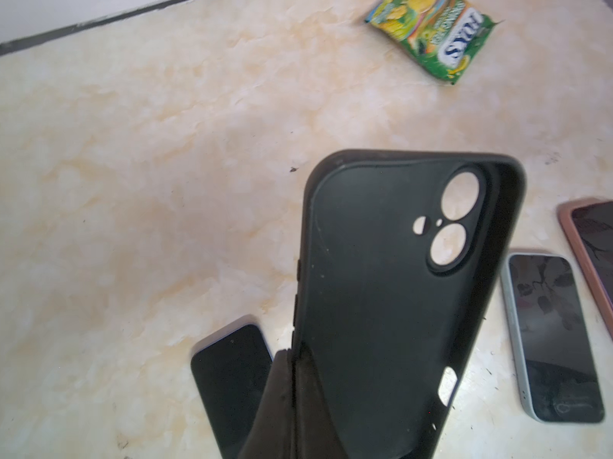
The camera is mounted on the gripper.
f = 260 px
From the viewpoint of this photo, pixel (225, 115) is 12.3 in away.
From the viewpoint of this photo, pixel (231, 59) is 13.1 in away.
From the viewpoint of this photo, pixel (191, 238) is 10.7 in away.
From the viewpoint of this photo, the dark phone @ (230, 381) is 9.4 in away.
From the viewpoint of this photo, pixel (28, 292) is 9.6 in away.
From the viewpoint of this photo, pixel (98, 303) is 9.8 in away.
